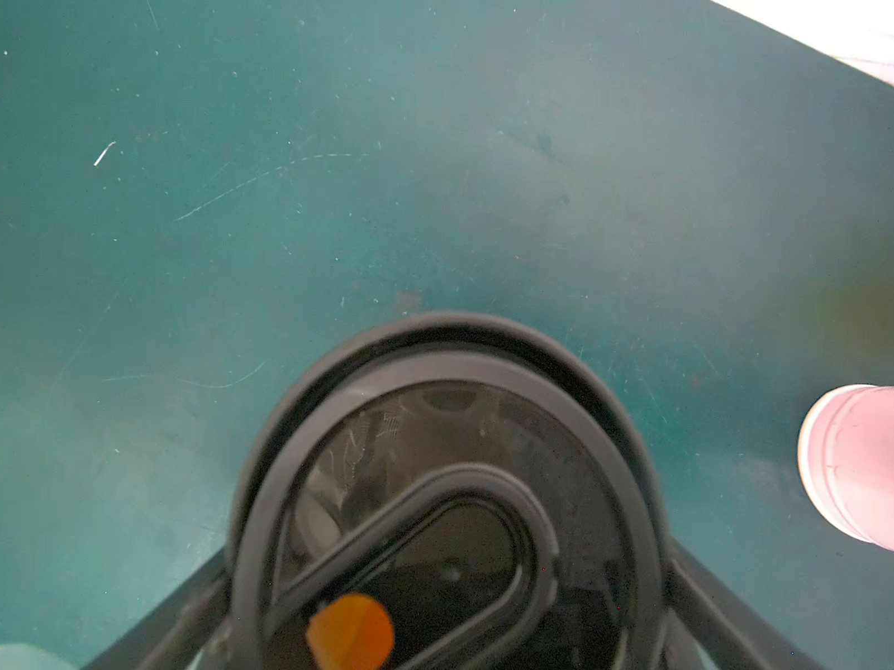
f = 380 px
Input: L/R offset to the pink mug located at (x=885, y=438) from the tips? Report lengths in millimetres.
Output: 240 millimetres to the right
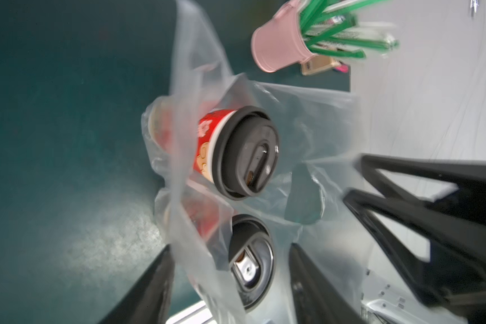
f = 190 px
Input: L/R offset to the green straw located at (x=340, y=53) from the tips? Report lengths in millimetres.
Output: 183 millimetres to the right
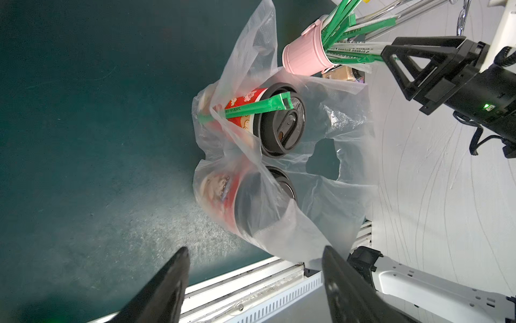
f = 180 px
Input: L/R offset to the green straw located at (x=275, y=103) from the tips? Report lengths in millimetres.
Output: 18 millimetres to the right
